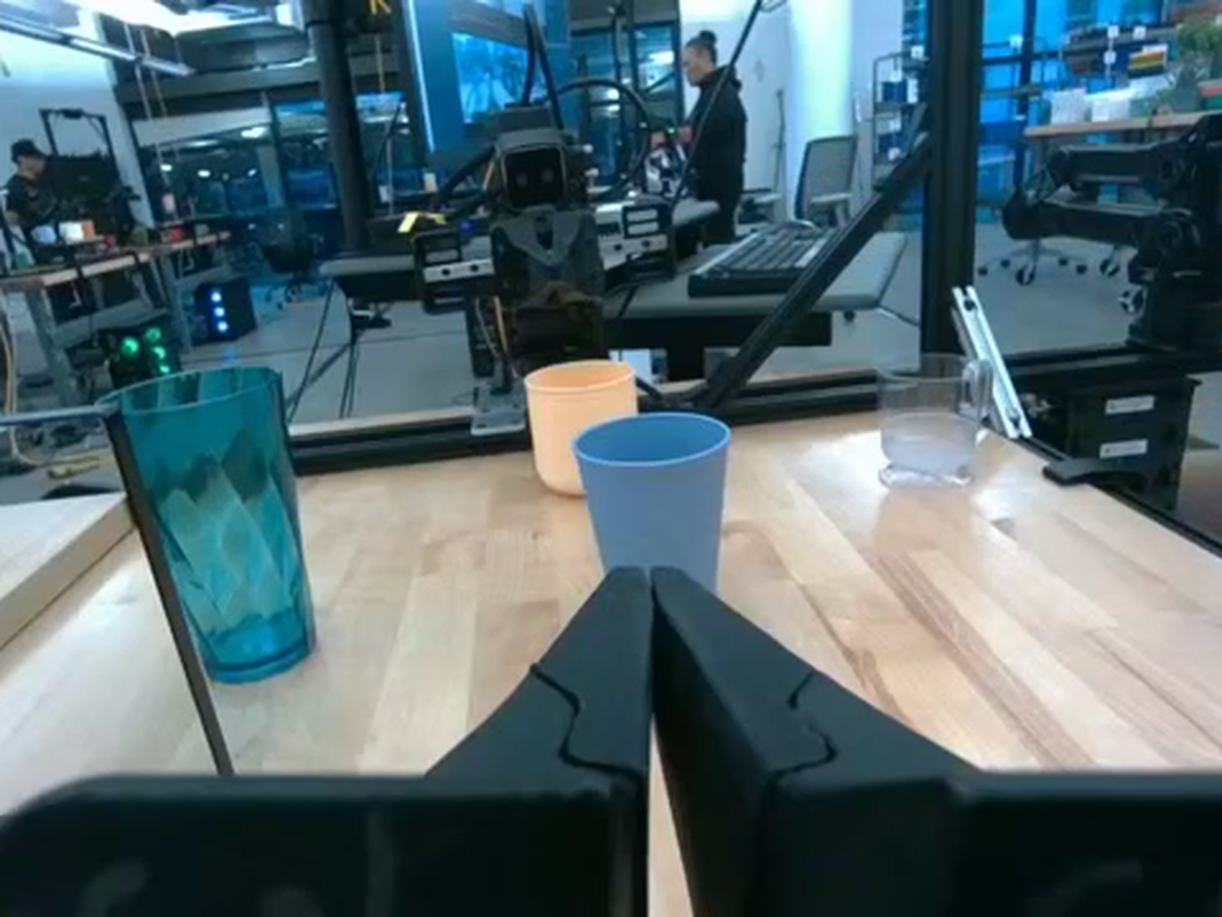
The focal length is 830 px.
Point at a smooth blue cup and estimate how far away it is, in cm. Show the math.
Position in the image: (637, 482)
Edge pixels: (587, 490), (721, 502)
Apparent size = sqrt((721 - 587)^2 + (502 - 490)^2) = 135 px
Physical size ≈ 6.8 cm
Depth = focal length * physical size / apparent size = 830 * 6.8 / 135 = 41.8 cm
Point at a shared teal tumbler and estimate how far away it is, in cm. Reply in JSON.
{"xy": [202, 419], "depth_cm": 39.1}
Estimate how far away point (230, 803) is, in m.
0.035
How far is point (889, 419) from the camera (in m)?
0.611
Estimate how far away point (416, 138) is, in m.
1.110
